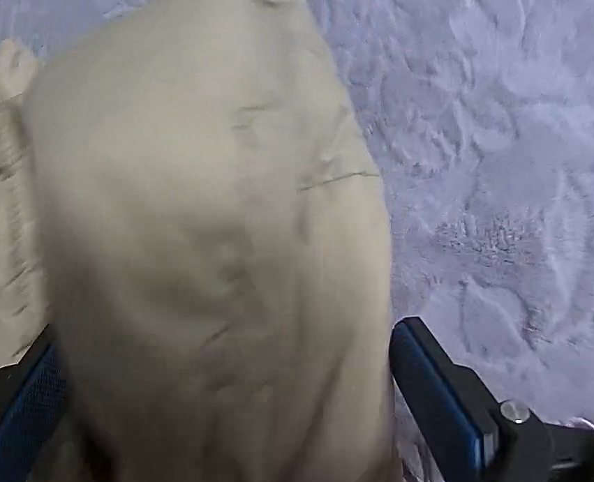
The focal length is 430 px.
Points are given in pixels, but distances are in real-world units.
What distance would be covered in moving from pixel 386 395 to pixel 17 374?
8.9 cm

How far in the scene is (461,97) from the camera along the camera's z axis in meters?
0.121

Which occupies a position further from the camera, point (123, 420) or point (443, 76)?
point (443, 76)

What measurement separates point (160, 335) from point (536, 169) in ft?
0.358

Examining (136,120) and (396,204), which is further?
(396,204)

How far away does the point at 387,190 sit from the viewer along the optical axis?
0.136 m

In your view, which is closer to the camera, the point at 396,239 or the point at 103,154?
the point at 103,154

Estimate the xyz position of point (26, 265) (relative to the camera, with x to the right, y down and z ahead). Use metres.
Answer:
(-0.076, 0.008, 0.105)

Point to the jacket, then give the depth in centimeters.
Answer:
(203, 220), 8.6 centimeters

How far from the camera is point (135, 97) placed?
0.285 feet

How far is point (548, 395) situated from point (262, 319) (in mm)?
90

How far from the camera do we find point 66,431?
8.8 cm

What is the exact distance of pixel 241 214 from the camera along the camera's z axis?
3.47 inches

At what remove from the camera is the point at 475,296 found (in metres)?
0.121

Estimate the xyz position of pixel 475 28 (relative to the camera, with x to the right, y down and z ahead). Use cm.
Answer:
(5.9, -6.5, 11.6)

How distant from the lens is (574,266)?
0.104 meters

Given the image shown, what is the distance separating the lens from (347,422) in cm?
9.9
